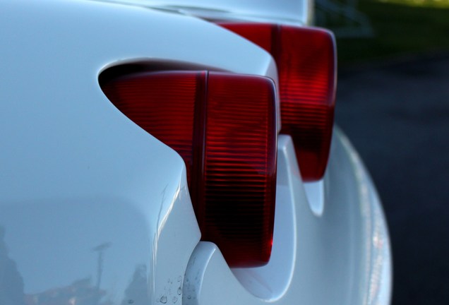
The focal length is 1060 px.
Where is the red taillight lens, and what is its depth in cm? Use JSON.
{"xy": [214, 149], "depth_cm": 79.1}
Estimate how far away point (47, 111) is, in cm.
73.1
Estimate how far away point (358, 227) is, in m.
1.06
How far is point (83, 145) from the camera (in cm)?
72.2
